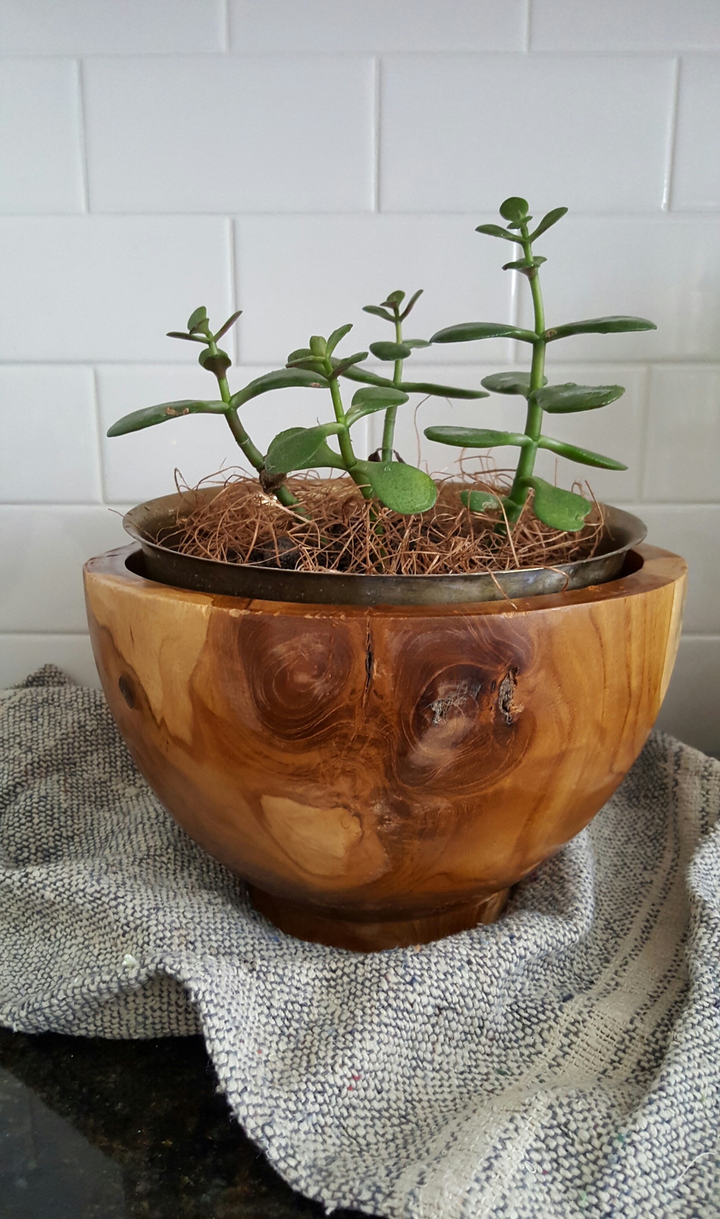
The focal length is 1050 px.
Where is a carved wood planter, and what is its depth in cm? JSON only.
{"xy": [382, 736], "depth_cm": 37.4}
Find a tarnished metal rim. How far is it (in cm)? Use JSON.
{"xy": [368, 587], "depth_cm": 38.4}
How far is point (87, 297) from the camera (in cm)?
64.5
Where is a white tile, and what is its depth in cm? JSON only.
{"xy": [517, 145], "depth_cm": 61.7}
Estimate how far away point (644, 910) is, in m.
0.502
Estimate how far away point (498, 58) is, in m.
0.604
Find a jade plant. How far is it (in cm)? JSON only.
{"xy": [395, 393], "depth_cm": 40.4}
